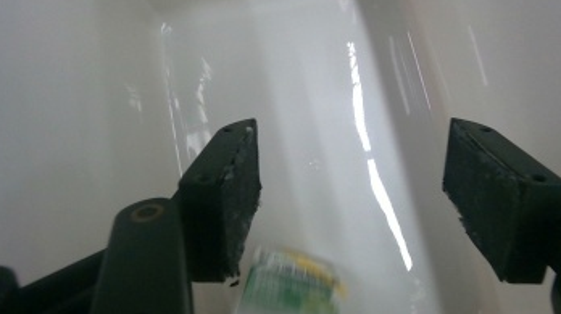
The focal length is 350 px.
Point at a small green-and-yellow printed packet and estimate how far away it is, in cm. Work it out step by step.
Position in the image: (292, 285)
Edge pixels: (245, 282), (340, 282)
Size in pixels = 340 - 245 = 95 px
True size ≈ 5.3 cm
Depth = focal length * true size / size in pixels = 350 * 5.3 / 95 = 19.5 cm
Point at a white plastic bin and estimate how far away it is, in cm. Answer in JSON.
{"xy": [78, 92], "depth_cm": 14.2}
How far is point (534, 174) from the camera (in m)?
0.071
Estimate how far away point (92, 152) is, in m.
0.136
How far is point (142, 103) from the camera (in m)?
0.184
